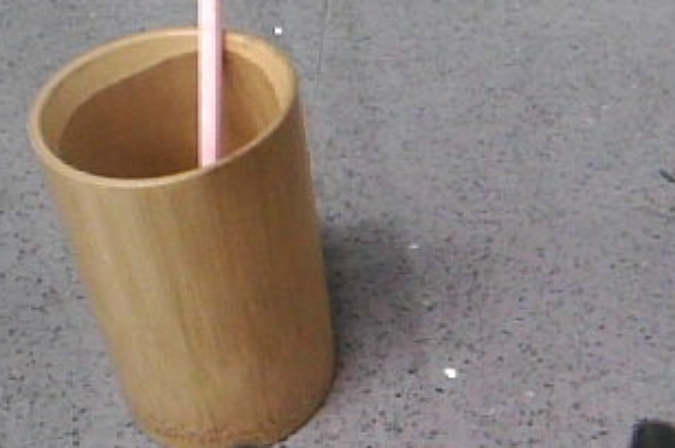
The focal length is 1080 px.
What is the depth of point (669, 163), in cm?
50.6
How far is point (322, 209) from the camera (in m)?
0.487
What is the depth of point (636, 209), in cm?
48.2
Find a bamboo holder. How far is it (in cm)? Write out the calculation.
Pixel: (201, 269)
Edges: (77, 260), (316, 221)
Size in pixels = √((316 - 77)² + (260 - 221)²) = 242 px
True size ≈ 7.4 cm
Distance = focal length · true size / size in pixels = 1080 · 7.4 / 242 = 33.0 cm
